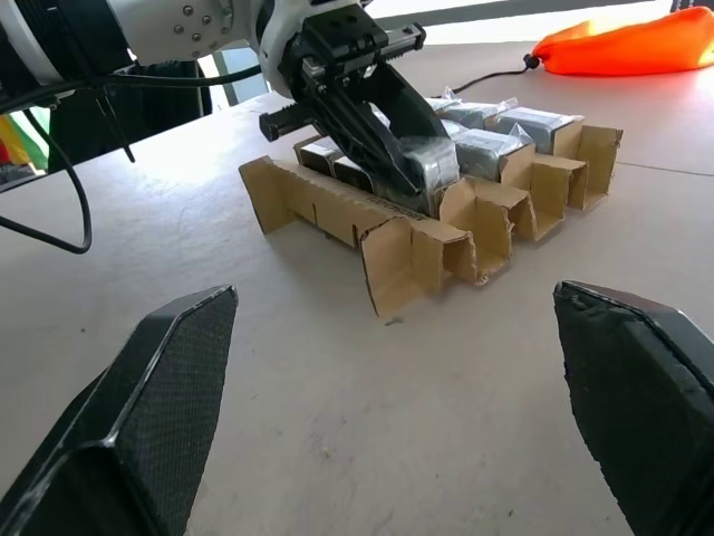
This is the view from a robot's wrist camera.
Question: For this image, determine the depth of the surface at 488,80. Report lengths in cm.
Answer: Around 51.2 cm.

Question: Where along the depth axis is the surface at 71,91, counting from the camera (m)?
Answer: Maybe 0.241 m.

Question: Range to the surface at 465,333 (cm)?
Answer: About 19.4 cm from the camera.

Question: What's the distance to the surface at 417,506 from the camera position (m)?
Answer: I'd say 0.136 m.

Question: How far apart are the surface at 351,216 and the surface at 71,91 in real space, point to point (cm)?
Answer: Close to 17.0 cm.

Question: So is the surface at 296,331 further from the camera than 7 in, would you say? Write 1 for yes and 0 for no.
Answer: 1

